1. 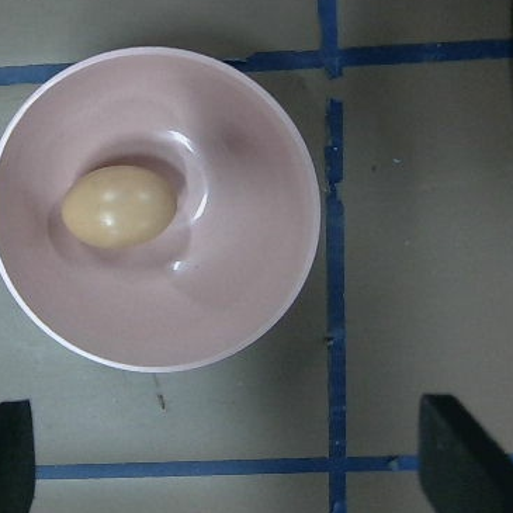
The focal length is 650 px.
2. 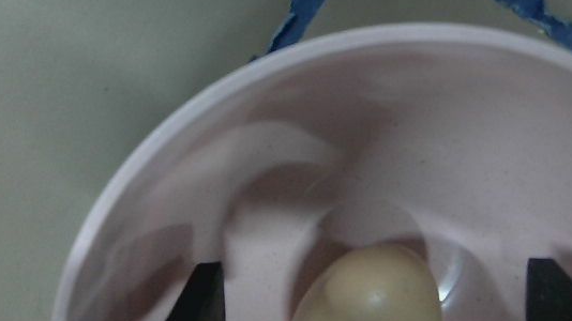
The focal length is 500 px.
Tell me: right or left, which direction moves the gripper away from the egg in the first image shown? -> right
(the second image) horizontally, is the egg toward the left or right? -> right
